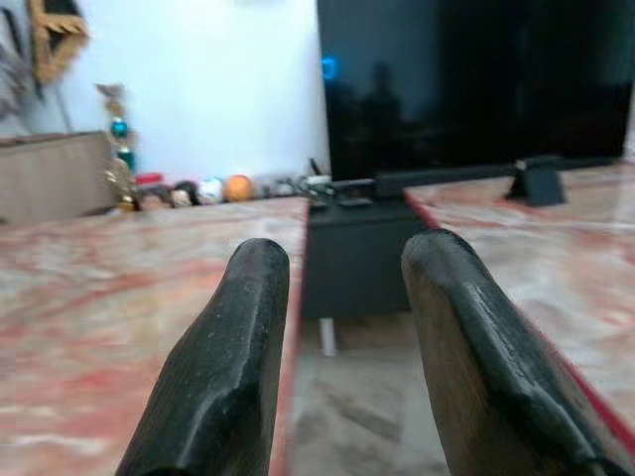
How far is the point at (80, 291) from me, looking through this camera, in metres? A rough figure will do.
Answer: 0.50 m
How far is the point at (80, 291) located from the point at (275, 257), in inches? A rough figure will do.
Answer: 20 in
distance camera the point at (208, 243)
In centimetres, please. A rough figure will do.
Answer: 64 cm
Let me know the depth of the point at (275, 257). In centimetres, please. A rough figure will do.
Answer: 10 cm
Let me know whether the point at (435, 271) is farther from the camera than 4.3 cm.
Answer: Yes
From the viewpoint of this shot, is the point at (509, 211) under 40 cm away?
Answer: No
